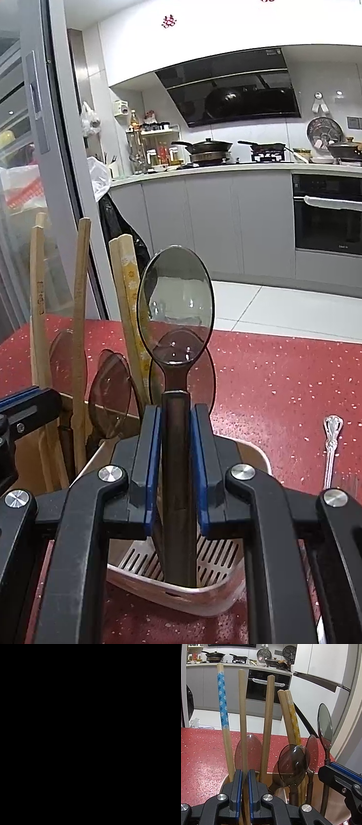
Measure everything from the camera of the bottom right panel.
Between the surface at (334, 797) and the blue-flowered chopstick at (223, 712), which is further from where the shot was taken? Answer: surface at (334, 797)
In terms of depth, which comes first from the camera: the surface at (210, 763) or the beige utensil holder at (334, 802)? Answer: beige utensil holder at (334, 802)
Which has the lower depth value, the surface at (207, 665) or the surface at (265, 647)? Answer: surface at (207, 665)
